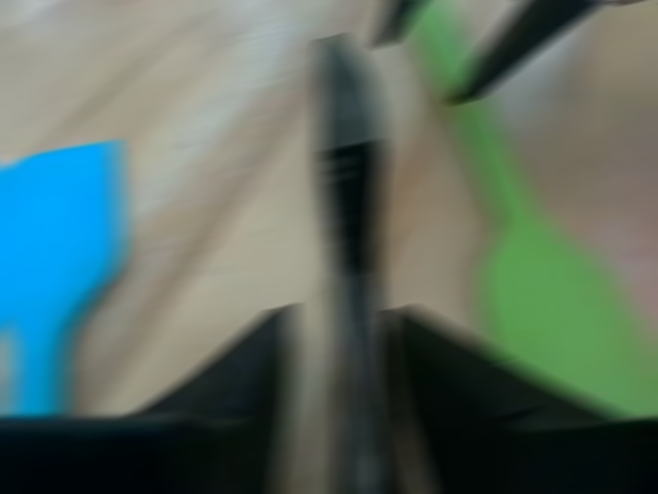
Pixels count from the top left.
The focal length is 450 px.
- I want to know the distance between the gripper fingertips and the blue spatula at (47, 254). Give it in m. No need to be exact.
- 0.08 metres
